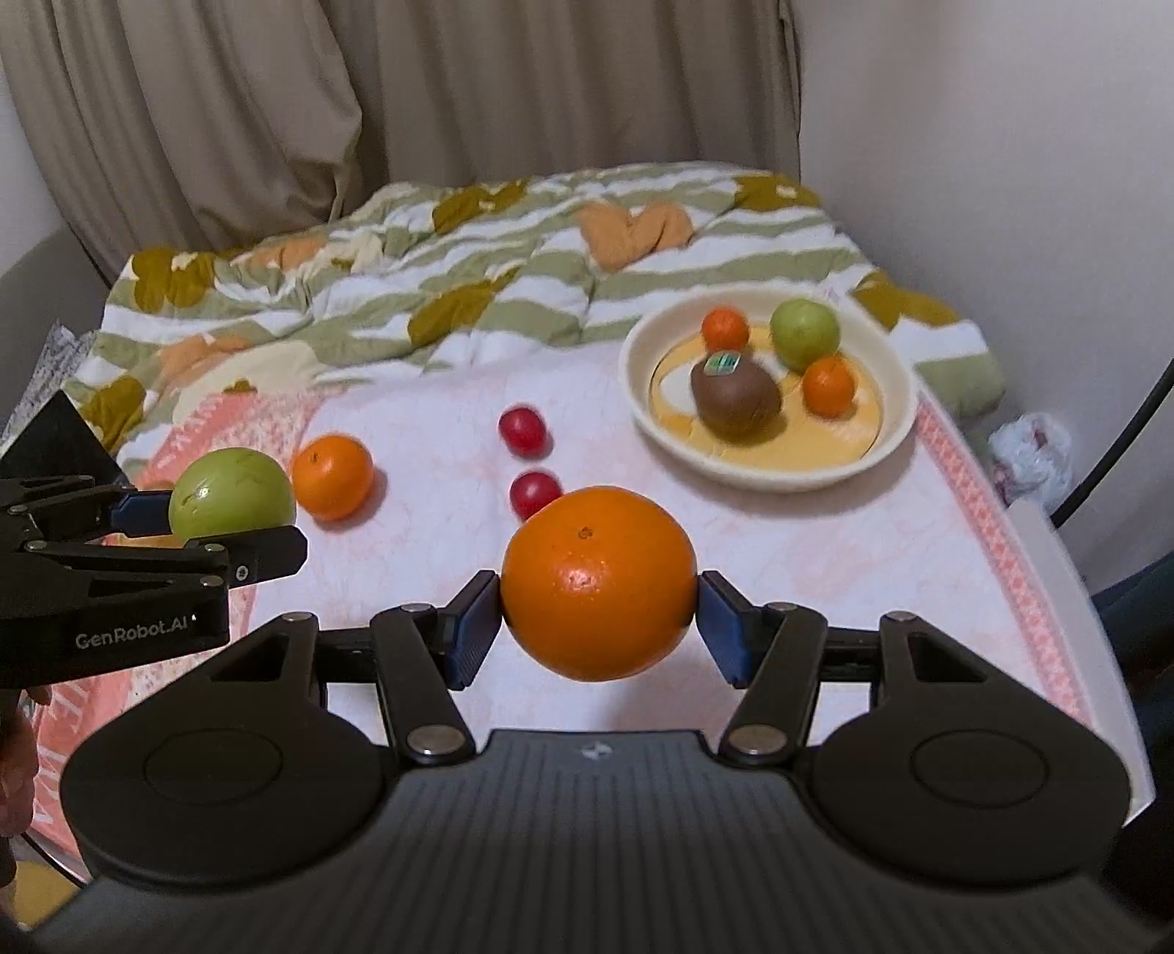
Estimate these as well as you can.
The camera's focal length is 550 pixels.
[request] Benchmarked against the white plastic bag seen at [1029, 448], is the big orange seen at [601, 571] farther or closer from the viewer's standpoint?
(a) farther
(b) closer
[reply] b
[request] In relation to the white plastic bag seen at [1029, 448], is the big orange seen at [601, 571] right or left in the image?
(a) left
(b) right
[reply] a
[request] Is the big orange seen at [601, 571] narrow enough to fit in a gripper that opens to 7.2 centimeters?
(a) Yes
(b) No
[reply] a
